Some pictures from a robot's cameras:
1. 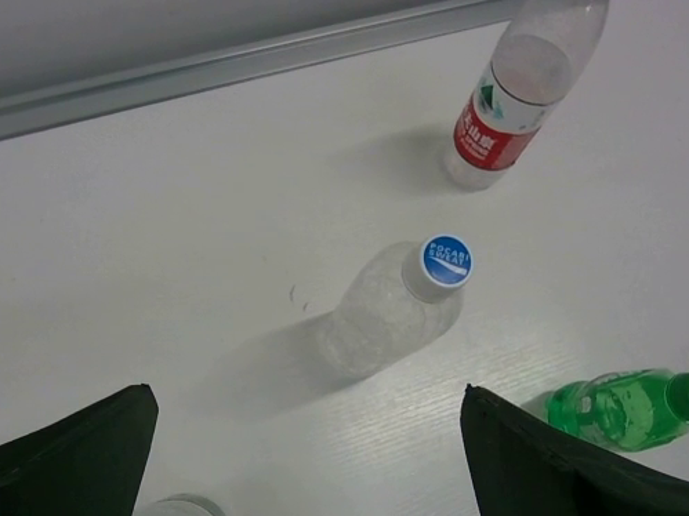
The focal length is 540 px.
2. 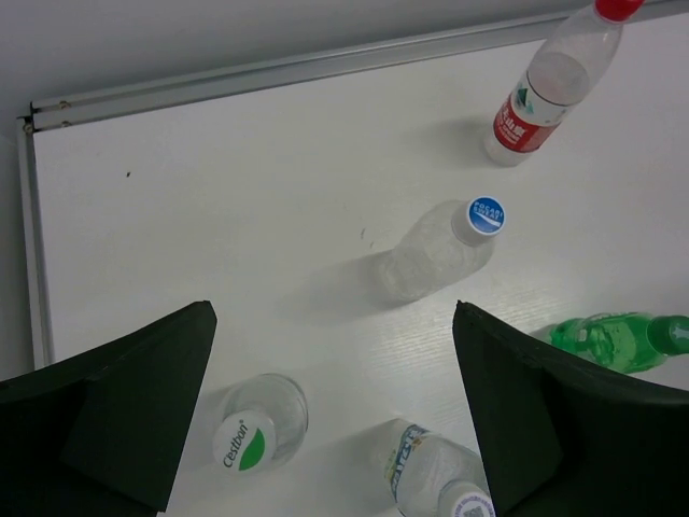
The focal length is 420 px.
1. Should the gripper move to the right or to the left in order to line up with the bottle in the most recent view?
Right.
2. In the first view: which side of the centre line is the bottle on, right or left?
Right.
